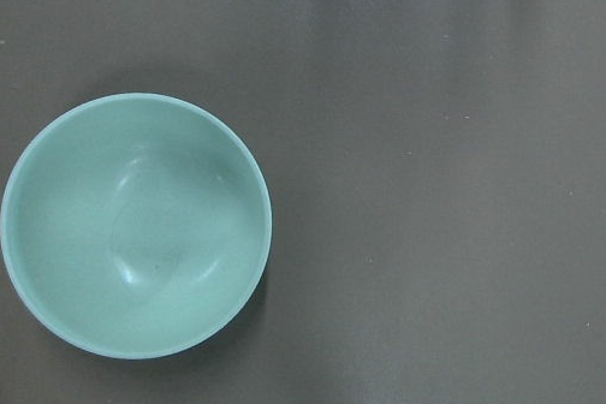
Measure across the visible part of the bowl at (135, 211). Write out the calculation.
Physical size ≈ 13.6 cm
Opposite edges: (135, 94), (135, 357)
Apparent size = 357 − 94 = 263 px
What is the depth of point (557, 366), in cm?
35.3
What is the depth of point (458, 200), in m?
0.35
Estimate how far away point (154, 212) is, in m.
0.33
